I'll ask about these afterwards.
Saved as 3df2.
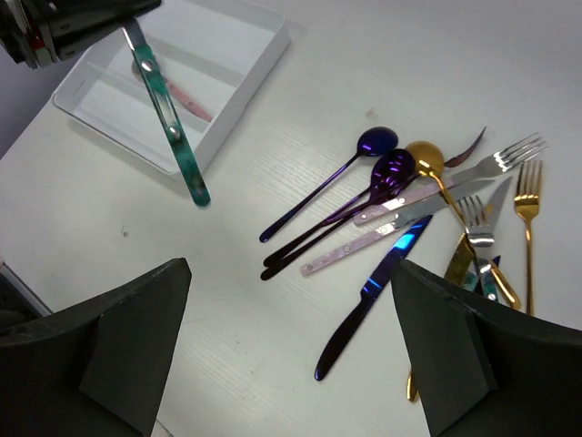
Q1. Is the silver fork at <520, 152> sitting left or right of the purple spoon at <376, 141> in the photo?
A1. Right

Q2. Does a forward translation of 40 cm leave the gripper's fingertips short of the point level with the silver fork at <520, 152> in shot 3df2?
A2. No

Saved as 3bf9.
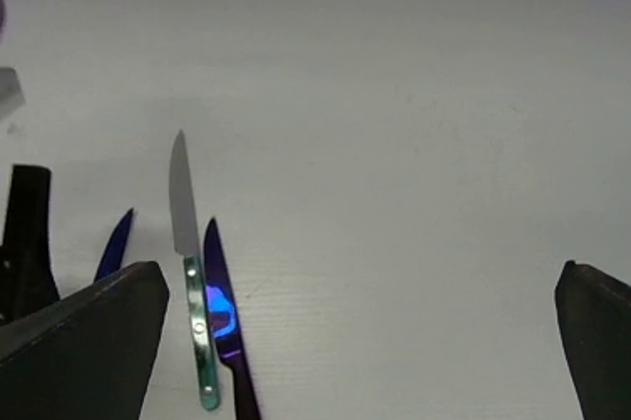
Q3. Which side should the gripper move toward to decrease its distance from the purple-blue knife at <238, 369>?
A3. Left

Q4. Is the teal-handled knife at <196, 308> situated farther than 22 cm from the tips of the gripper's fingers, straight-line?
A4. Yes

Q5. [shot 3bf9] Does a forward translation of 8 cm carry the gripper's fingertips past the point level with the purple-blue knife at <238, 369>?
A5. No

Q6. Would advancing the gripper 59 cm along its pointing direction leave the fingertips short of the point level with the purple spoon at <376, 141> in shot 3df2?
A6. No

